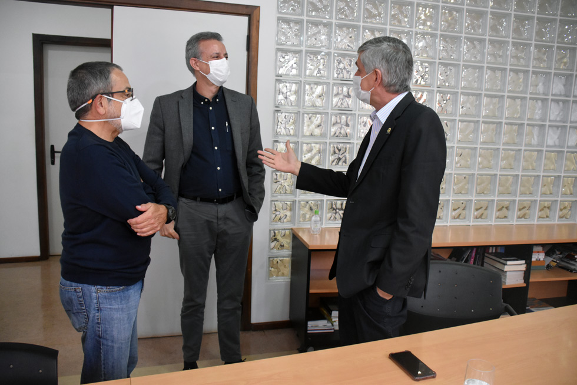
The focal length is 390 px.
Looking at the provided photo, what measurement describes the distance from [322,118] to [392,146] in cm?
148

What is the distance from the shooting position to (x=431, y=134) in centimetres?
144

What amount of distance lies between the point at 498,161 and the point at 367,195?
2223 millimetres

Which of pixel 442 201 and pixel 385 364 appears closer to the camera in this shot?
pixel 385 364

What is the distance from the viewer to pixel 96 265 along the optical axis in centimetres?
141

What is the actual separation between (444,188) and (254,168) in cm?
168

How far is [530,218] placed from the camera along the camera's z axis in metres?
3.43

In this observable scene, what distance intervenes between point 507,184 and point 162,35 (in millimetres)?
2949

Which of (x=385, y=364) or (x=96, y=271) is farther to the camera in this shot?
(x=96, y=271)

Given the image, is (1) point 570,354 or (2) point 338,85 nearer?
(1) point 570,354

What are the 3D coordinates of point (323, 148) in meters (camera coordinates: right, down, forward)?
(0.26, -0.33, 2.97)

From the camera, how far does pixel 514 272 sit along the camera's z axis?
118 inches

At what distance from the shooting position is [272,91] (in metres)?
2.81

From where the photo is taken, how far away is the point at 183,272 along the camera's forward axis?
7.68 feet

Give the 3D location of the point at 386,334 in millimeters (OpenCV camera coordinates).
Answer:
(384, 553, 1545)

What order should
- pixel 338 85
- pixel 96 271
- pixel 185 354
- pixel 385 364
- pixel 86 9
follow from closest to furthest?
pixel 385 364, pixel 96 271, pixel 185 354, pixel 338 85, pixel 86 9

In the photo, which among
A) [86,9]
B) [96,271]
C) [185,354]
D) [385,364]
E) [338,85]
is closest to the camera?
[385,364]

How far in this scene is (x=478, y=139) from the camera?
126 inches

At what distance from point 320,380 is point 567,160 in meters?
3.42

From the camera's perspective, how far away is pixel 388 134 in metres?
1.53

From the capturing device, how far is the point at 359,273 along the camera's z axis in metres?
1.57

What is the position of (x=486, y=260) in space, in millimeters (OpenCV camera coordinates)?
(1577, 539, 3141)

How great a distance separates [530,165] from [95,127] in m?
3.36
